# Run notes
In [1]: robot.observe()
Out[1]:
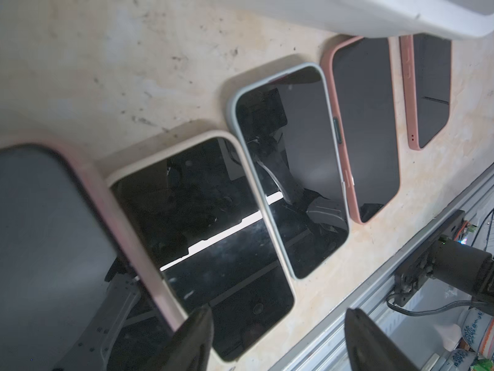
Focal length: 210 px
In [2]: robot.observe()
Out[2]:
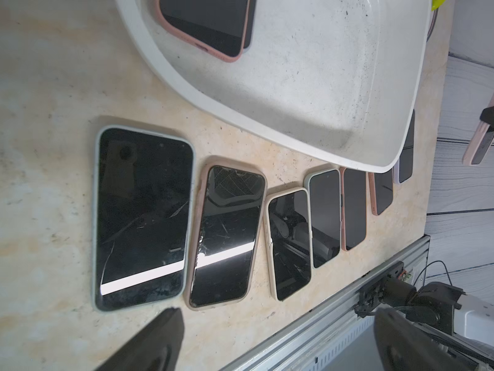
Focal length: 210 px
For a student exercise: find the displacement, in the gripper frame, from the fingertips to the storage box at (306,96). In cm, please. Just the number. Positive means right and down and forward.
4.6, -7.3, 23.7
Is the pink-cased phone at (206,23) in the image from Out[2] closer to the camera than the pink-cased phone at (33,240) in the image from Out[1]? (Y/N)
N.
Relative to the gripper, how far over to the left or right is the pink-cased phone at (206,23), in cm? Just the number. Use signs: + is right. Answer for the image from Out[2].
-5.7
